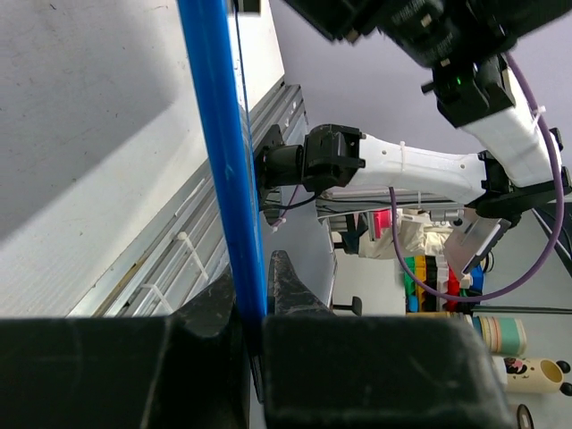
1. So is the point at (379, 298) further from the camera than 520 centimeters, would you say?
no
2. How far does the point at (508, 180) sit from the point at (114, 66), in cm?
The straight-line distance between the point at (114, 66) and the point at (508, 180) is 49.6 centimeters.
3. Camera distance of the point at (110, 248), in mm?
Looking through the camera, the point at (110, 248) is about 270 millimeters away.
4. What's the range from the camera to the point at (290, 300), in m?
The point at (290, 300) lies at roughly 0.090 meters from the camera.
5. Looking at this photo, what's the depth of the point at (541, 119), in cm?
The distance from the camera to the point at (541, 119) is 40.0 centimeters.
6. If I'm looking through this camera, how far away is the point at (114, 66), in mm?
From the lens, the point at (114, 66) is about 280 millimeters away.
